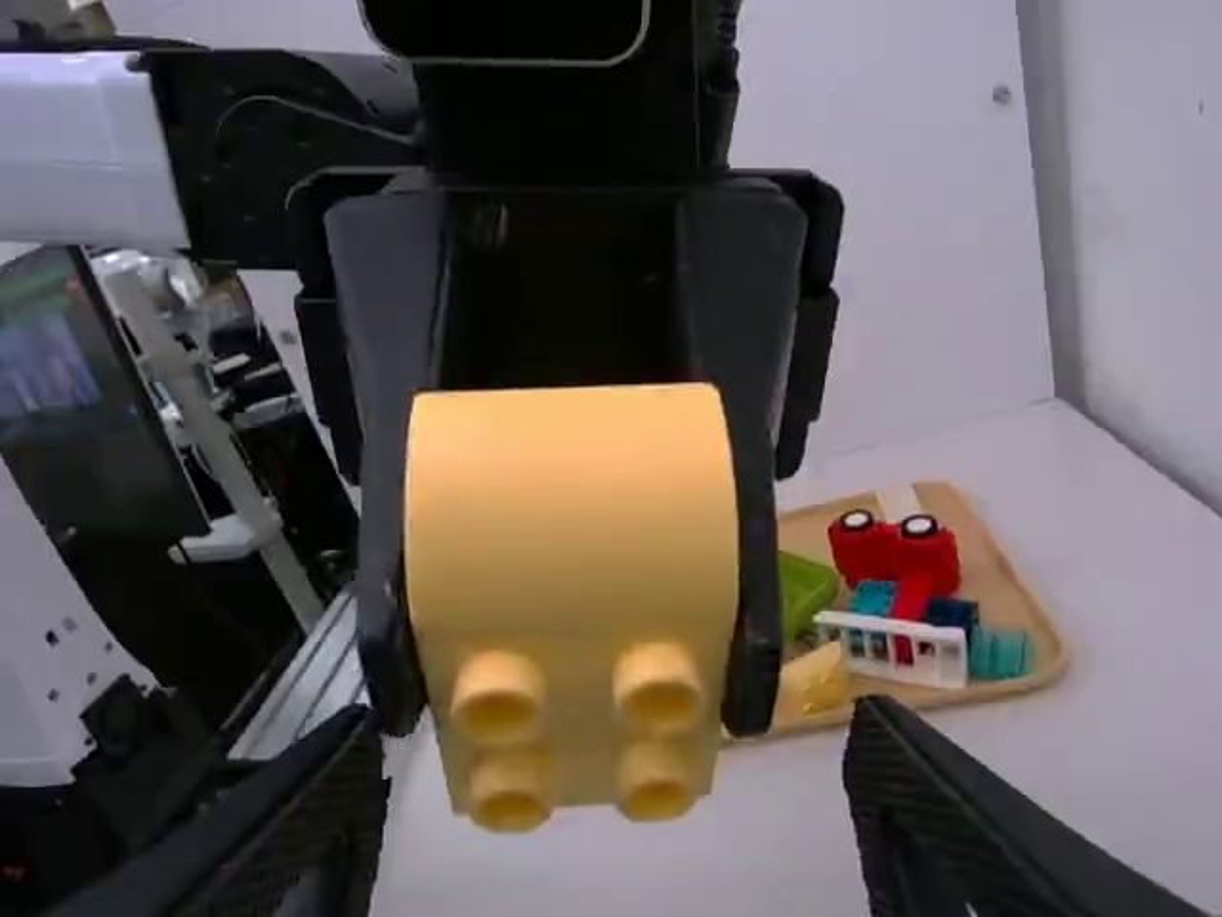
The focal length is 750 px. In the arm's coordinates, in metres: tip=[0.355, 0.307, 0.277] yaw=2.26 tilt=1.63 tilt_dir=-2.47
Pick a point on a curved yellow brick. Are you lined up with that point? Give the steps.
Curved yellow brick: pixel (575, 505)
Where the gripper would land if it went straight down: below the picture
Offset right in the picture ≈ 0.007 m
Offset up in the picture ≈ -0.009 m, after correcting for the viewing angle (in raw pixels, the point is above the landing spot)
Picture right, in the arm's axes = (cos(yaw), sin(yaw)) = (cos(2.26), sin(2.26)) = (-0.636, 0.772)
Picture up, in the arm's axes = (-sin(yaw), cos(yaw)) = (-0.772, -0.636)
Move = offset right × picture right + offset up × picture up = 0.007 × (-0.636, 0.772) + (-0.009) × (-0.772, -0.636) = (0.002, 0.011) m
New position = tip + move = (0.355, 0.307) + (0.002, 0.011) = (0.357, 0.318) m
Distance to move = √(0.002² + 0.011²) = 0.011 m
Lined up (within 0.02 m)? 0.011 < 0.02, so yes
